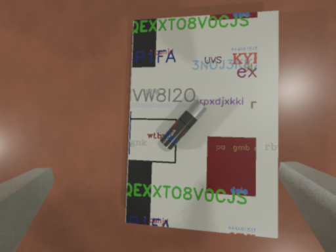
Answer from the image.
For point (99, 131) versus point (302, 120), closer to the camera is point (302, 120).
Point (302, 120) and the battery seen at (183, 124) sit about 116 mm from each other.
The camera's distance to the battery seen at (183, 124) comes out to 195 mm.
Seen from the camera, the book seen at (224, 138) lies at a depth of 202 mm.
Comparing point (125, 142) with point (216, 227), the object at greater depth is point (125, 142).
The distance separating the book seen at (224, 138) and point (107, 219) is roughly 152 mm.
